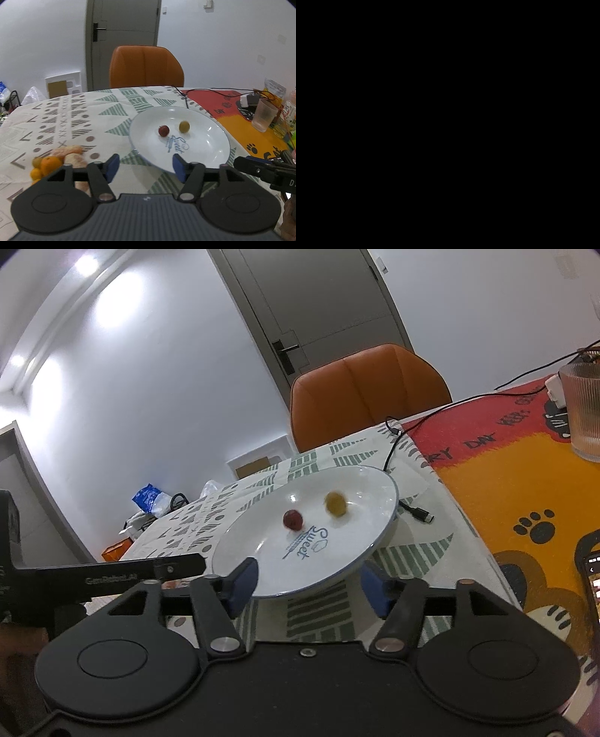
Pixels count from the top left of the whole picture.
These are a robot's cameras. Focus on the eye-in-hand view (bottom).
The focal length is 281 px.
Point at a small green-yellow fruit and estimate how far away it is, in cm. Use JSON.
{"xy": [336, 502], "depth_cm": 30.7}
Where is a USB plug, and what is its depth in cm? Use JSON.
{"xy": [418, 513], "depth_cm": 25.6}
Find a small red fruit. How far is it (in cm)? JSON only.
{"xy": [292, 518], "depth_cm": 31.9}
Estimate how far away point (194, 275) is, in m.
1.272
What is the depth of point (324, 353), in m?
1.522
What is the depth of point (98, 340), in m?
1.418
